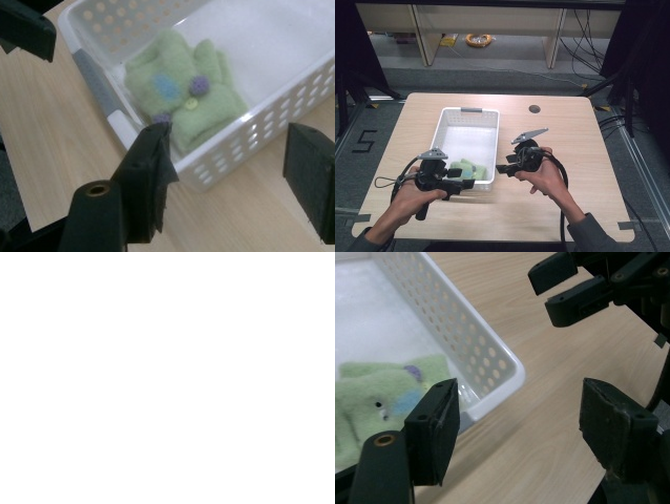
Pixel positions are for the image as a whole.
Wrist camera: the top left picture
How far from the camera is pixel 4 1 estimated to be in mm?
152

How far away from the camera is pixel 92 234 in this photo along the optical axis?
5.6 centimetres

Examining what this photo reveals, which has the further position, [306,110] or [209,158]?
[306,110]

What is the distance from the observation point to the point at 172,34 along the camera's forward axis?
237mm

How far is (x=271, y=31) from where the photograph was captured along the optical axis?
275mm

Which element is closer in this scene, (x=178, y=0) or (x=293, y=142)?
(x=293, y=142)

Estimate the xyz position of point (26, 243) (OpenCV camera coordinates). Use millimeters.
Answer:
(-32, 27, 66)

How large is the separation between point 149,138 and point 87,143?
0.703 feet

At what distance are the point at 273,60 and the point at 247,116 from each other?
13.6 centimetres

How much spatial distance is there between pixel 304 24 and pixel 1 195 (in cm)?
123.4

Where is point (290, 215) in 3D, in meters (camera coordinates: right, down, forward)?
(0.093, 0.068, 0.192)

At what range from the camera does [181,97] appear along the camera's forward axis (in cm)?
22.1

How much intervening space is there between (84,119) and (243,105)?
174 mm

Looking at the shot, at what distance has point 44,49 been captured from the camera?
0.162m

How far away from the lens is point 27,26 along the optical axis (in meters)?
0.154

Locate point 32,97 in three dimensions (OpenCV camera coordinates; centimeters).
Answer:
(-16.4, -3.5, 35.3)

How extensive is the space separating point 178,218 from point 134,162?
163 mm

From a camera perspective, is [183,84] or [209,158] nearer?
[209,158]

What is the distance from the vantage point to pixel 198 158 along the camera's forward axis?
0.152 meters

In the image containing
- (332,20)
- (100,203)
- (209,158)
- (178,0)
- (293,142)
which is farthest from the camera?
(178,0)

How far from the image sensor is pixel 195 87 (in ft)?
0.705

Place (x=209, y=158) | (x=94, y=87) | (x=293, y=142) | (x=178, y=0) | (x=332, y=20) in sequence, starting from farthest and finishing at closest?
(x=178, y=0)
(x=332, y=20)
(x=94, y=87)
(x=209, y=158)
(x=293, y=142)
